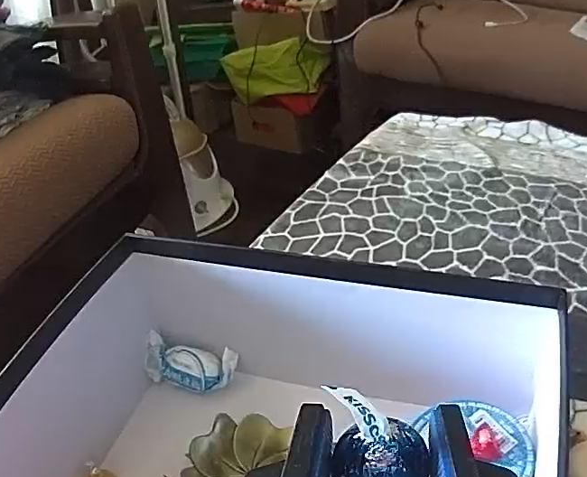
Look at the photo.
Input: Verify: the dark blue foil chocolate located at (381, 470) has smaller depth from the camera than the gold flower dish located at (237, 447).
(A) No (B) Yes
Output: B
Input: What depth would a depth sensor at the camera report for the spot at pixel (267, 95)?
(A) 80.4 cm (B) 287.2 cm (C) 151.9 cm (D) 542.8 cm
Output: C
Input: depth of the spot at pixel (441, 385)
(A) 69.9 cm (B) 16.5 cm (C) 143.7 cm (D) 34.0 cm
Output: D
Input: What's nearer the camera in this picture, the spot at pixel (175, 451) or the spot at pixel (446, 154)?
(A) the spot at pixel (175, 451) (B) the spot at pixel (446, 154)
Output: A
